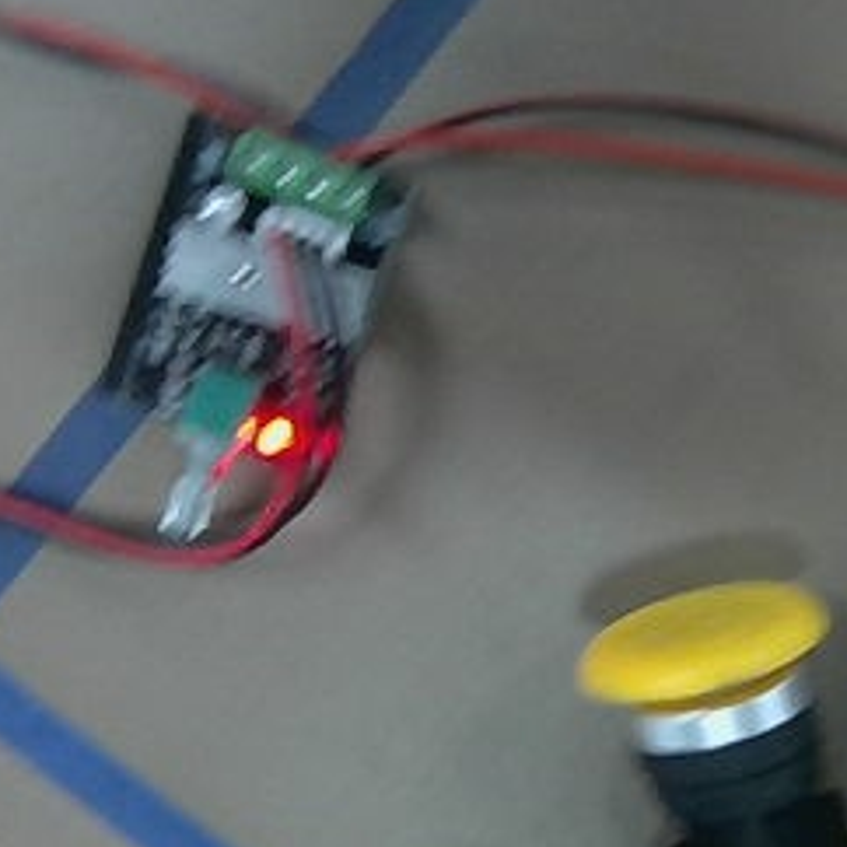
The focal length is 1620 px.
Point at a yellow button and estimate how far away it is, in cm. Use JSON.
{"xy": [719, 642], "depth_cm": 23.7}
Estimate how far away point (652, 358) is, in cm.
26.3
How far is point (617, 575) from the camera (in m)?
0.27
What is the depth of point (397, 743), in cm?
27.2
